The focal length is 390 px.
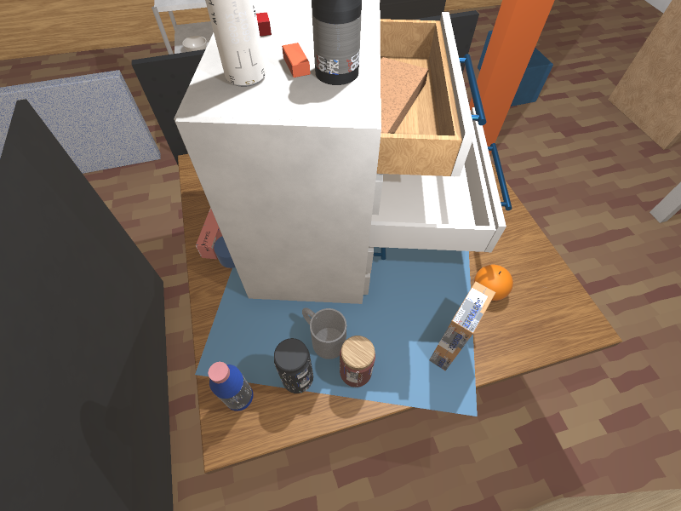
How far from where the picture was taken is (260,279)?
2.513 feet

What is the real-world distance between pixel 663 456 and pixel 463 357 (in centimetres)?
99.0

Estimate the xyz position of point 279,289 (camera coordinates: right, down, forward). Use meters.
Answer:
(-0.125, 0.069, 0.794)

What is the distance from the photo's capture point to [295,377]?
641mm

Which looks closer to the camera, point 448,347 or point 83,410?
point 448,347

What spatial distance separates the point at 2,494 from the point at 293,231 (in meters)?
0.569

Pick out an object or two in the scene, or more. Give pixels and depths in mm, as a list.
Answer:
- jar [294,365]: 619 mm
- mug [326,330]: 791 mm
- block [295,60]: 503 mm

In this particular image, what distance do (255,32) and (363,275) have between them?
43.2cm

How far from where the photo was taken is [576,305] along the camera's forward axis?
2.725 ft

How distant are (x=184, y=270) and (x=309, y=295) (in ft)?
3.179

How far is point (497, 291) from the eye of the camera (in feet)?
2.578

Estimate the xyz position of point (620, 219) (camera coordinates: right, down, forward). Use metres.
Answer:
(1.265, -0.163, 1.749)

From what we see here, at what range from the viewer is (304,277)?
0.749 meters

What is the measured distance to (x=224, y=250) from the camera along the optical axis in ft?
2.800

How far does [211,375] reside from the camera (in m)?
0.593

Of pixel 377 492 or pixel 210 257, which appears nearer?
pixel 210 257

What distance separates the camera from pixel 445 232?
641 mm

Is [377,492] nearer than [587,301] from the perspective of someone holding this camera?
No
